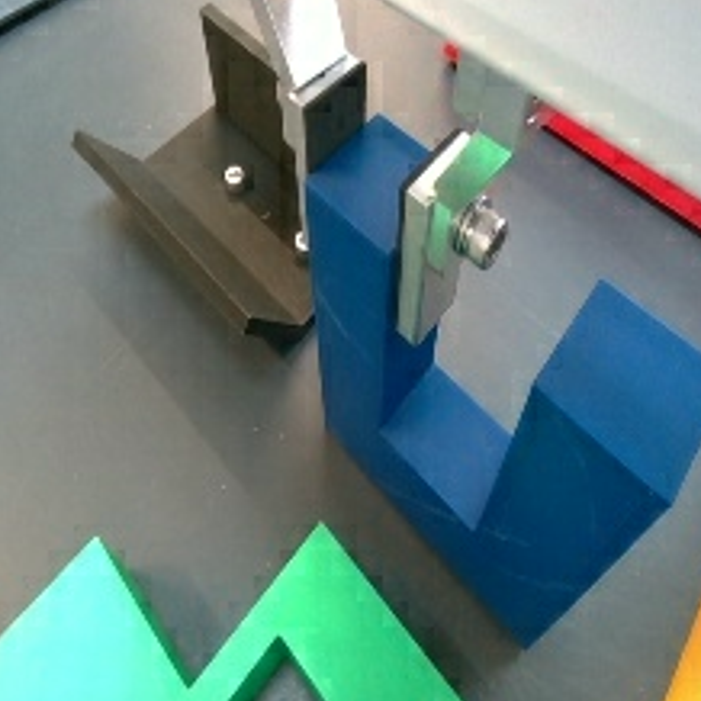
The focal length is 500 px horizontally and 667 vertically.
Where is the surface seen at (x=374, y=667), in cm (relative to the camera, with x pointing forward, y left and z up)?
(14.8, -0.7, -7.1)

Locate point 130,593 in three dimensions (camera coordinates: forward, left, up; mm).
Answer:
(157, 70, -58)

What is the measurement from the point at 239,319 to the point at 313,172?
0.069 meters

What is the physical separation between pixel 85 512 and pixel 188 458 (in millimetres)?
42

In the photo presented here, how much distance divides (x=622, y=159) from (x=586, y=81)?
0.802ft

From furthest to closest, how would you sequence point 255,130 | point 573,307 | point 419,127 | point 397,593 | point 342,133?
1. point 419,127
2. point 255,130
3. point 573,307
4. point 397,593
5. point 342,133

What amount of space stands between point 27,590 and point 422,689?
147 millimetres

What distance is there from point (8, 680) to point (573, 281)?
0.258 m

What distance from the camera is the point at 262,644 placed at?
15.0 cm

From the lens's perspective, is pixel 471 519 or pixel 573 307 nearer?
pixel 471 519

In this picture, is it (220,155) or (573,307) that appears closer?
(573,307)

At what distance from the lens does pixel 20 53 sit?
31.7 cm

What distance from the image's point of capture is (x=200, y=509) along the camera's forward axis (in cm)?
19.8

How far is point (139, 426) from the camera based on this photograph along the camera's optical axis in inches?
8.34

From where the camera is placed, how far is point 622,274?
25.4cm

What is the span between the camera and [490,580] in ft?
0.564

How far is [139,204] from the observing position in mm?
216

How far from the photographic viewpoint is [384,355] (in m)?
0.150

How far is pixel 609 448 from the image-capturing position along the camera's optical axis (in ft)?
0.324

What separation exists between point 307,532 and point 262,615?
0.043 metres

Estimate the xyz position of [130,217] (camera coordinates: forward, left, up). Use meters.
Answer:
(0.262, 0.115, 0.052)

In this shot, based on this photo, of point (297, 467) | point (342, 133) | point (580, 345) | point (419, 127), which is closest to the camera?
point (580, 345)

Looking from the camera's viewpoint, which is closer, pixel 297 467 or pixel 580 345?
pixel 580 345
